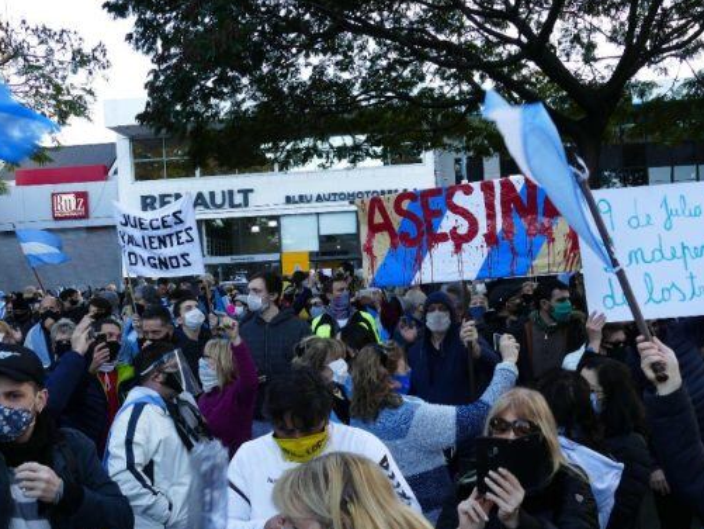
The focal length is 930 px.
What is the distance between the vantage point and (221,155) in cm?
1254

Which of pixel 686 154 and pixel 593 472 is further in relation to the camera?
pixel 686 154

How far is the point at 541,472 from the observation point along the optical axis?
335 cm

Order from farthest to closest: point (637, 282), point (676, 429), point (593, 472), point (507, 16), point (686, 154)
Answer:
1. point (686, 154)
2. point (507, 16)
3. point (637, 282)
4. point (593, 472)
5. point (676, 429)

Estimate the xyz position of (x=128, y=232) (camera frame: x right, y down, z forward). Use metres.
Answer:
(-2.49, -0.35, 10.25)

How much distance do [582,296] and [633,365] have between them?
4895mm

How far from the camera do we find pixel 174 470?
13.8 feet

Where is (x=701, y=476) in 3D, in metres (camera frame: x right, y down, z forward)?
(1.12, 0.68, 3.03)

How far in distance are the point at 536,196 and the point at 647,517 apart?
113 inches

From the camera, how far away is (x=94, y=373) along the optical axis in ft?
19.2

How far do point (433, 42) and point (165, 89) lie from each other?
3469 mm

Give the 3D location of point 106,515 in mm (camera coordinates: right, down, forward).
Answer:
(-897, 915, 3328)

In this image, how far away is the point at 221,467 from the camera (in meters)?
2.28

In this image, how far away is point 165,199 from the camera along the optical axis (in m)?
37.2

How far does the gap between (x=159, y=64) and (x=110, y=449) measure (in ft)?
26.6

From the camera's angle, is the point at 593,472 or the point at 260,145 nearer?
the point at 593,472

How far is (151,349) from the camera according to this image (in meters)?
4.72

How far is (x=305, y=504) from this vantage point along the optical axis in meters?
2.53

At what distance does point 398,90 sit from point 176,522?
9686mm

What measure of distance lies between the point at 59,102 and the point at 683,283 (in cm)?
1537

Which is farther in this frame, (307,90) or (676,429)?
(307,90)

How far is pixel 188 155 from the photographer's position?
12.7 m

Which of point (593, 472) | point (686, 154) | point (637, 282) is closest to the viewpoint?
point (593, 472)
